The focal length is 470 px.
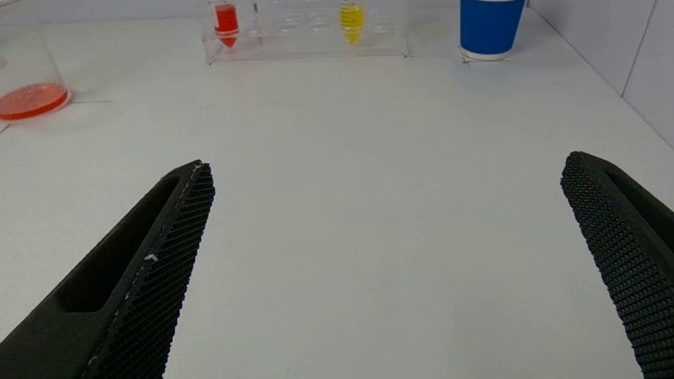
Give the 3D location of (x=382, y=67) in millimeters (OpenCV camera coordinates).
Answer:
(51, -137, 517)

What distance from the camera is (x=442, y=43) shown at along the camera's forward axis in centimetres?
56.5

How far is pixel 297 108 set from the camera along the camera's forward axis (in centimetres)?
45.2

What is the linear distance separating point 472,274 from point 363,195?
3.98 inches

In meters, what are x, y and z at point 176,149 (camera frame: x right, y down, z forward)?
(-0.138, -0.034, 0.405)

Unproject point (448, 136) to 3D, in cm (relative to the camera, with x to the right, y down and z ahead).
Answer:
(9.6, -4.6, 39.9)

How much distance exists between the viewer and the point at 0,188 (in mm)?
373

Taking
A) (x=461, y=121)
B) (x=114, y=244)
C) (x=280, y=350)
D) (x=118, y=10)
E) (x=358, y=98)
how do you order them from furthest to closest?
(x=118, y=10)
(x=358, y=98)
(x=461, y=121)
(x=280, y=350)
(x=114, y=244)

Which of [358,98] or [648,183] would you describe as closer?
[648,183]

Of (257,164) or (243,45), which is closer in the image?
(257,164)

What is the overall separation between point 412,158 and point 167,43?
402 millimetres

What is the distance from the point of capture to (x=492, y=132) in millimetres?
401

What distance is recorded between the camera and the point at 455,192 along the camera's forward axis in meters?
0.34

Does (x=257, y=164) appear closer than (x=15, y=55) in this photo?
Yes

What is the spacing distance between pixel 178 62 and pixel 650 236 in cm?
55.5

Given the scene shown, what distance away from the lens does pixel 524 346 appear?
0.776 feet

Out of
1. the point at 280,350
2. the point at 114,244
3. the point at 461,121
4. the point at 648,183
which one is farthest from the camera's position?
the point at 461,121

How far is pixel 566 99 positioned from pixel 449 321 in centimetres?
29.5

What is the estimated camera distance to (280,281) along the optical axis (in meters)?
0.28

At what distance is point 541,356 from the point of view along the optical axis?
0.23 meters

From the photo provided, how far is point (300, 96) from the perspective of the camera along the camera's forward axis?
1.545 ft

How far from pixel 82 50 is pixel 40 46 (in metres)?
0.17

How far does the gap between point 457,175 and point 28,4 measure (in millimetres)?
421
